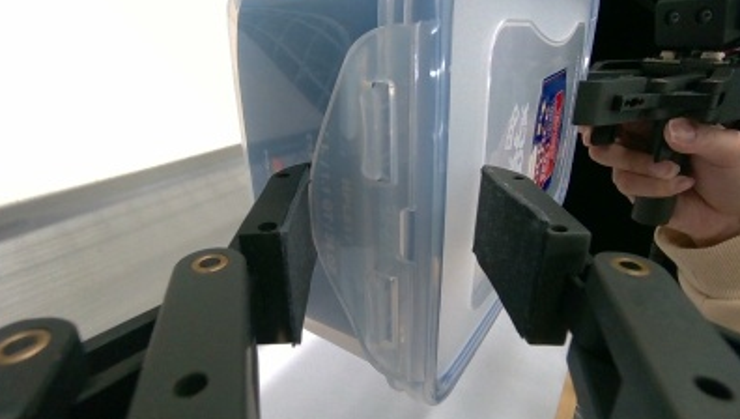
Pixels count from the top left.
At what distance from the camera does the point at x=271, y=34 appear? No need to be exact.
It's about 12 centimetres away.
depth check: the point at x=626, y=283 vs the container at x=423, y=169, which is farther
The container at x=423, y=169 is further.
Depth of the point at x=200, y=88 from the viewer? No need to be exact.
It's about 46 centimetres away.
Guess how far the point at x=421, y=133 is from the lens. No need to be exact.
The camera is 10 centimetres from the point at x=421, y=133.
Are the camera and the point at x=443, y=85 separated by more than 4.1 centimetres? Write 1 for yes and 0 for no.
1
